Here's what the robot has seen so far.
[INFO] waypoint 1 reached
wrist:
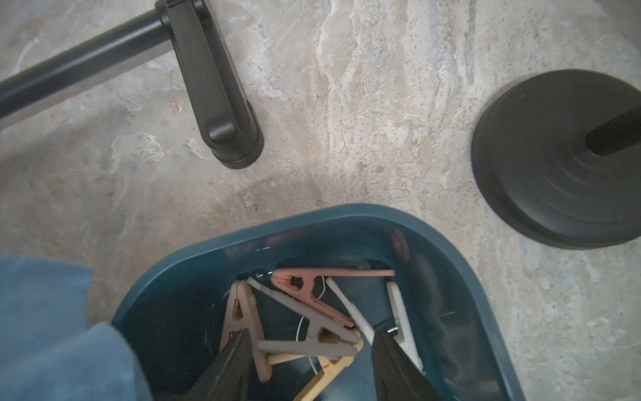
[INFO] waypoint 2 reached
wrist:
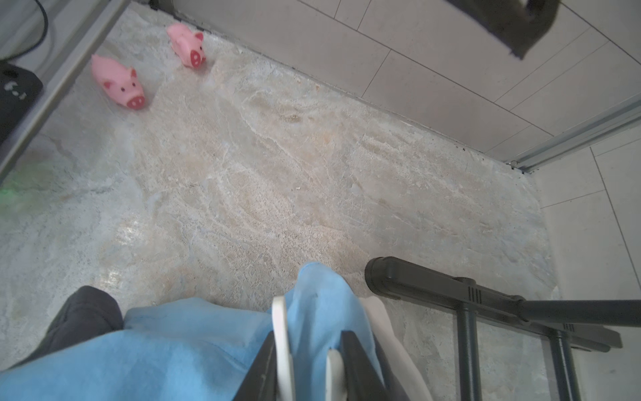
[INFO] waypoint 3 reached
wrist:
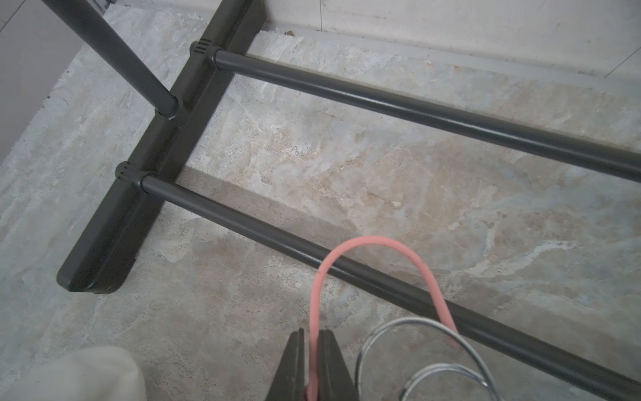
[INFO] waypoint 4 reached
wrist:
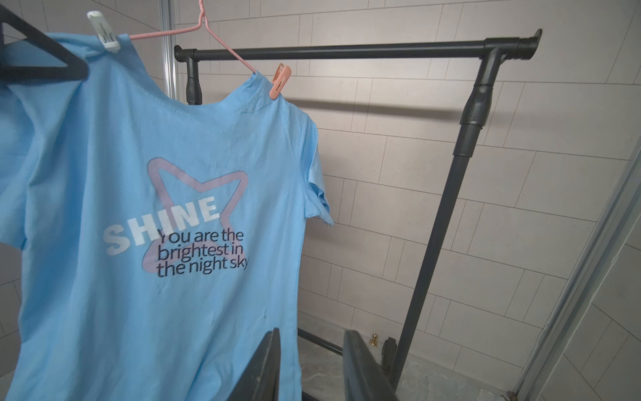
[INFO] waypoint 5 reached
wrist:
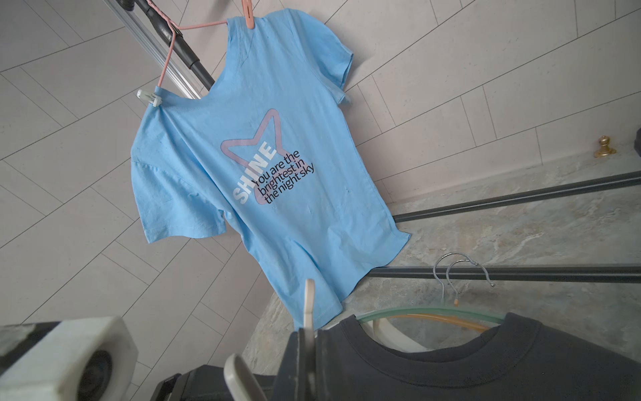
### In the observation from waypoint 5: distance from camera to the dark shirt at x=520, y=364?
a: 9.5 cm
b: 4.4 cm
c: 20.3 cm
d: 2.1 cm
c

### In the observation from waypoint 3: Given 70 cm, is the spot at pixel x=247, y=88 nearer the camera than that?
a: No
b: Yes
b

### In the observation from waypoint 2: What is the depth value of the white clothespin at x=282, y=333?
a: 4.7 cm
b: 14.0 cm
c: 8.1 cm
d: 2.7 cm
c

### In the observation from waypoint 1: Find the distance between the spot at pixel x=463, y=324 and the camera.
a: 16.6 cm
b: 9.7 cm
b

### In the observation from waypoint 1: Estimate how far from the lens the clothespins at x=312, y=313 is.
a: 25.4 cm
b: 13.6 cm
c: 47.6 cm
b

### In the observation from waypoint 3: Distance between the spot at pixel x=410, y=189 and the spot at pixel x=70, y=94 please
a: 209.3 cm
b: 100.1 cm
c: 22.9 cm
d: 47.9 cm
d

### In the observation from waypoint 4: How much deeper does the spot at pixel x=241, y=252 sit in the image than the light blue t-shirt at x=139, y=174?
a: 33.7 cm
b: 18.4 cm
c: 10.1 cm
c

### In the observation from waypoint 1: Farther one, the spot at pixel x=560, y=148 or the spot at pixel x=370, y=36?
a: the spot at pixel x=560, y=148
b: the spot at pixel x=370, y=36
b

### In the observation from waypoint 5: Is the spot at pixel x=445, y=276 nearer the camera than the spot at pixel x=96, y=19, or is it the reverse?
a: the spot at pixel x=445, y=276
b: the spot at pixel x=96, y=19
a

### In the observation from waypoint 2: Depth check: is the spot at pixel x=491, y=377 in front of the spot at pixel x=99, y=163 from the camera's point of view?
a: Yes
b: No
b

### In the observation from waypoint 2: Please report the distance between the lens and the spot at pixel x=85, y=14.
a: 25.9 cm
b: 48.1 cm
a

